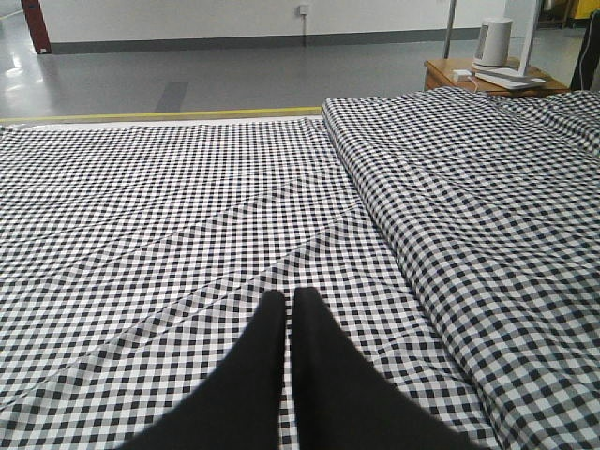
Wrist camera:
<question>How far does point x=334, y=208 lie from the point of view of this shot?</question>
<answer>About 39.4 inches.</answer>
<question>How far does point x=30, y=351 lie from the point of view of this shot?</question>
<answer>About 26.5 inches.</answer>
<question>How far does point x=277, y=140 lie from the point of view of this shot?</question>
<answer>About 52.9 inches.</answer>
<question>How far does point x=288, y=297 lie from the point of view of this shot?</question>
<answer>About 4.3 inches.</answer>
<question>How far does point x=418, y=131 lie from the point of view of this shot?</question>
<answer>About 45.8 inches.</answer>
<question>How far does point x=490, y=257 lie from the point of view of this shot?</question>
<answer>About 27.5 inches.</answer>
